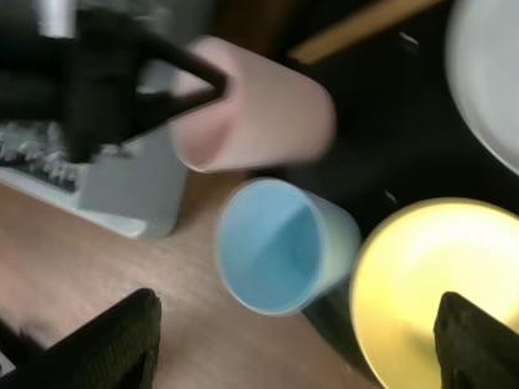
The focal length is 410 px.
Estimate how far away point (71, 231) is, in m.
0.479
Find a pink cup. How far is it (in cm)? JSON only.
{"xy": [266, 126], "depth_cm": 25.3}
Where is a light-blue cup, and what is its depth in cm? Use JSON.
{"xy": [289, 236], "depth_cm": 29.5}
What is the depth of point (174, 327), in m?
0.381
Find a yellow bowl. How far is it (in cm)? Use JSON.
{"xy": [454, 244], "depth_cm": 25.5}
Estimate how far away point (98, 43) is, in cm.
18.6
